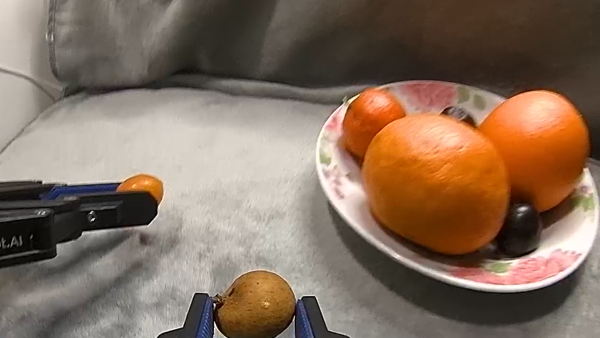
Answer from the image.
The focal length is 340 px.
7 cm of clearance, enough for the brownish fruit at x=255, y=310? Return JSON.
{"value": true}
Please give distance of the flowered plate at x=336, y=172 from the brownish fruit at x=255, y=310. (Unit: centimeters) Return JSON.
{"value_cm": 9.9}
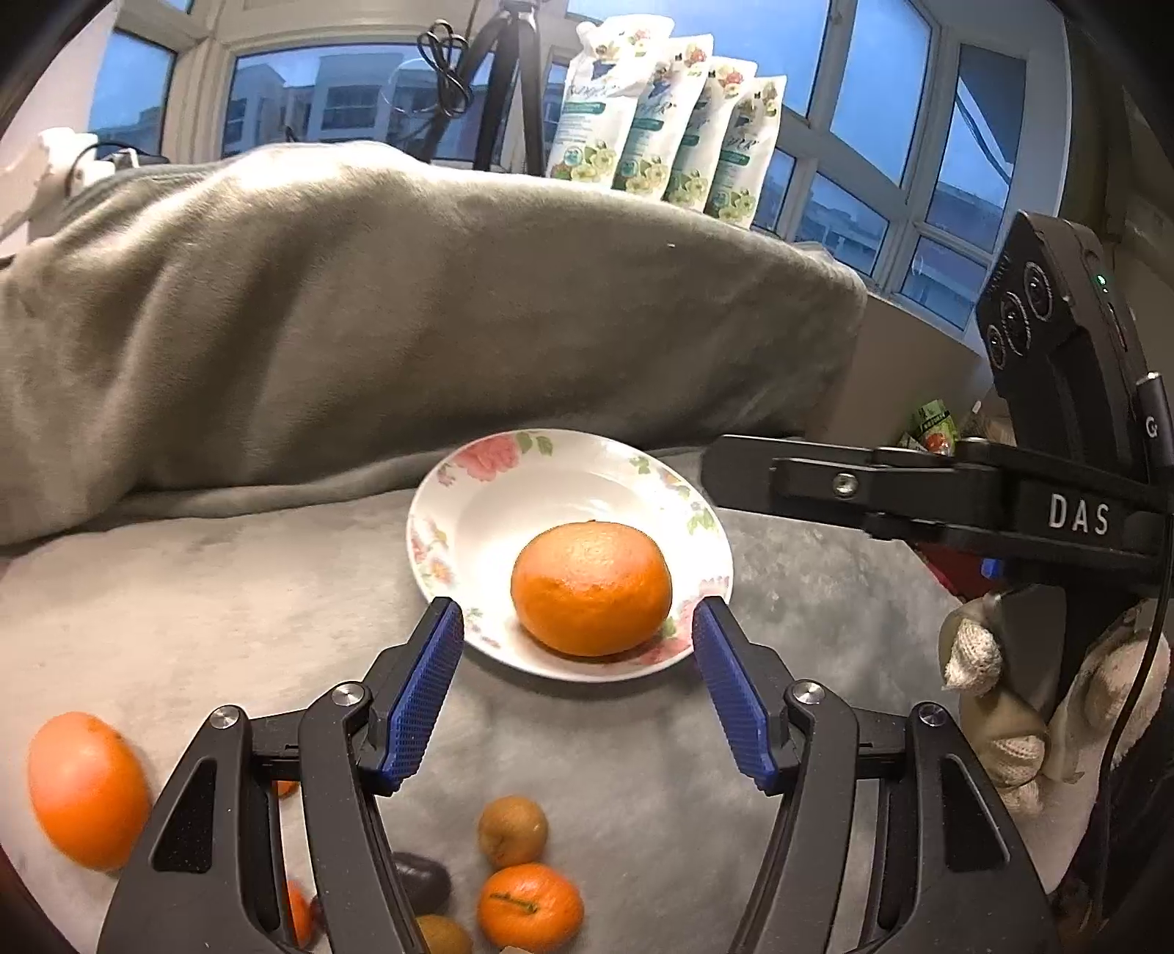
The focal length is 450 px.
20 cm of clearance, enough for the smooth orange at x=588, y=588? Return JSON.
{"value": true}
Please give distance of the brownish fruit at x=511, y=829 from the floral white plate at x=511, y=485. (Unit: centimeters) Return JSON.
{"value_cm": 19.9}
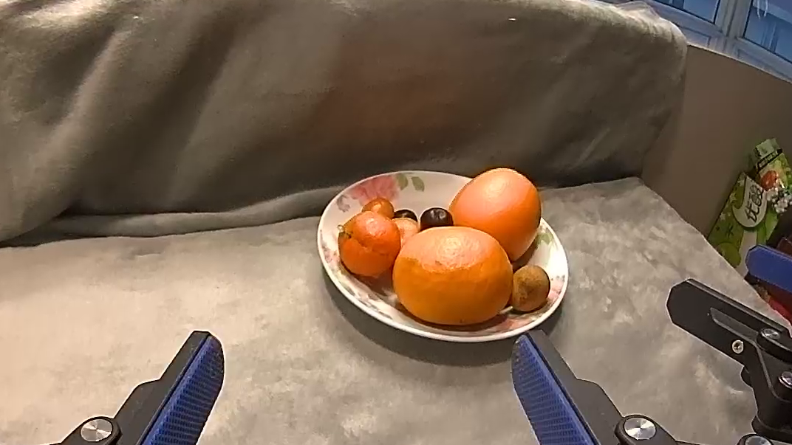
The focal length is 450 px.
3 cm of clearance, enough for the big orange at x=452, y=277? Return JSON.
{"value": false}
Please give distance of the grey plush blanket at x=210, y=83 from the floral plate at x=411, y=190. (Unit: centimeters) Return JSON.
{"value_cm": 18.1}
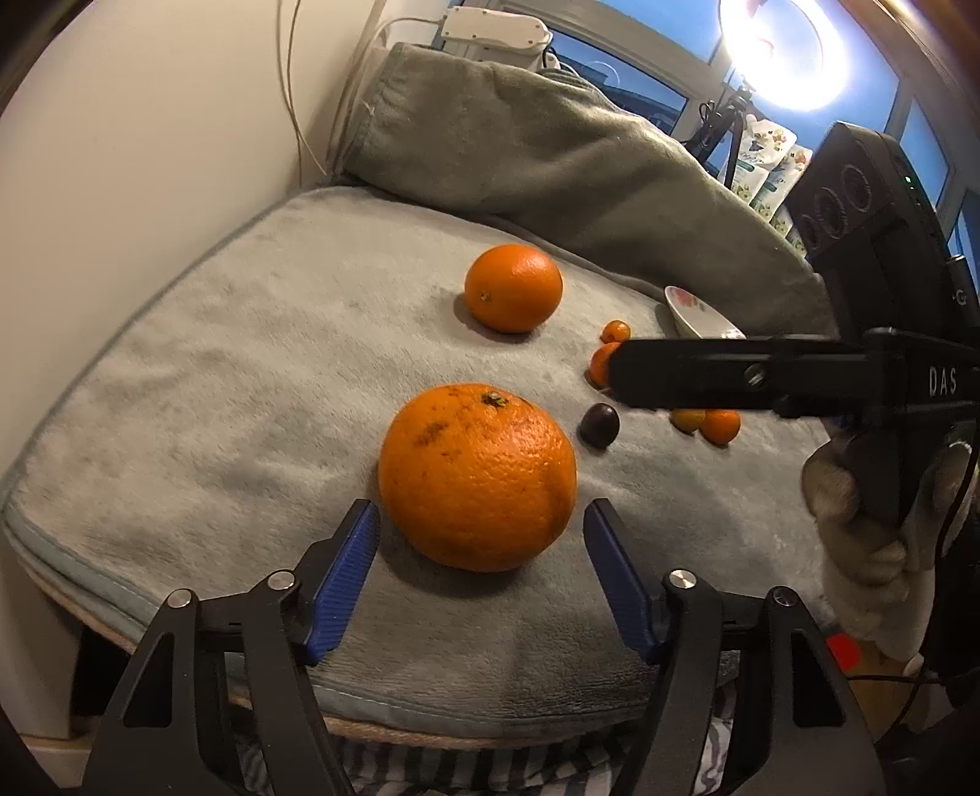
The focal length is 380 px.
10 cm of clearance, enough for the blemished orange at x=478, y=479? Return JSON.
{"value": true}
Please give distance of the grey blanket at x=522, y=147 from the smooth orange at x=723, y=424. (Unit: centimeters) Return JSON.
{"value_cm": 34.2}
